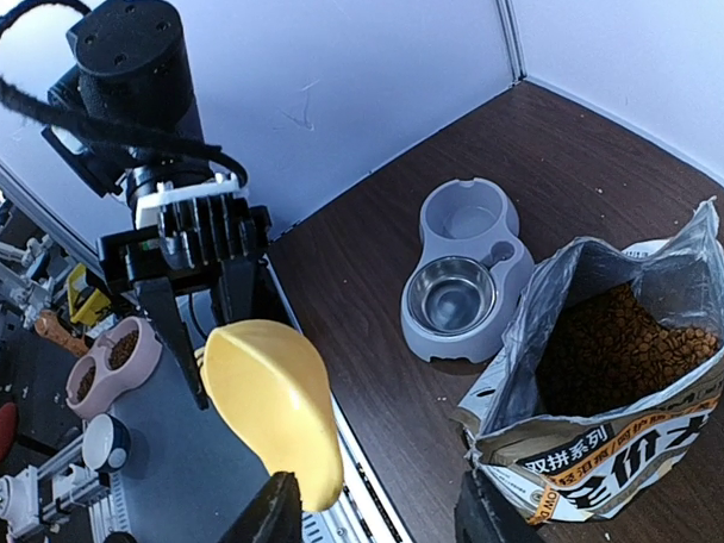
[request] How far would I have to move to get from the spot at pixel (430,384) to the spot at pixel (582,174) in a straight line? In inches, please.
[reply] Roughly 17.1 inches
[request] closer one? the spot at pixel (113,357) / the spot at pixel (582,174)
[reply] The spot at pixel (582,174)
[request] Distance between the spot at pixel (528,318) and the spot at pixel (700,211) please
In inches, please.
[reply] Roughly 5.2 inches
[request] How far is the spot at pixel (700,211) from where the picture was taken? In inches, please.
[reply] Roughly 7.2 inches
